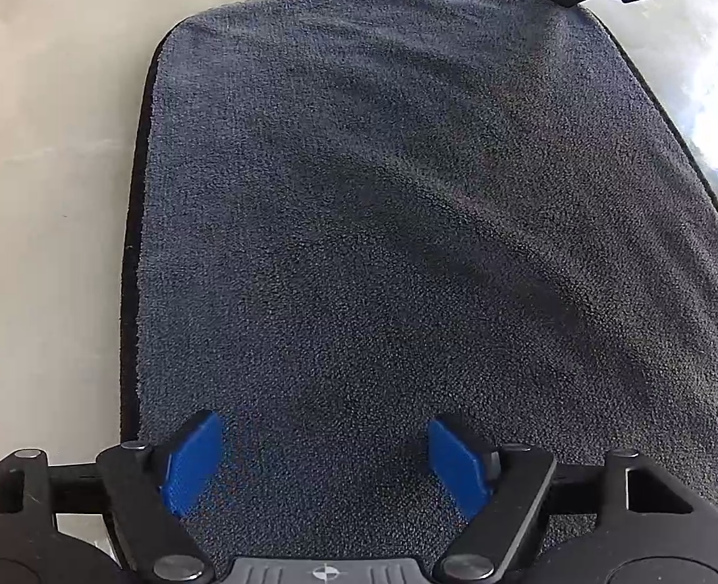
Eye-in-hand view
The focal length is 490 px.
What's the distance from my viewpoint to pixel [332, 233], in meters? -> 0.189 m.
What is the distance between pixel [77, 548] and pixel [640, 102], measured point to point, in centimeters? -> Just about 30.2 cm.
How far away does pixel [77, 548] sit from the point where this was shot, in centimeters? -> It's about 5.7 cm away.
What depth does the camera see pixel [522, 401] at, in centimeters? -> It's about 16.1 cm away.
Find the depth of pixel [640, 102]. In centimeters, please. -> That's 23.0 cm.
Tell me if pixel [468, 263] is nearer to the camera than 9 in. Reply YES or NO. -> YES.
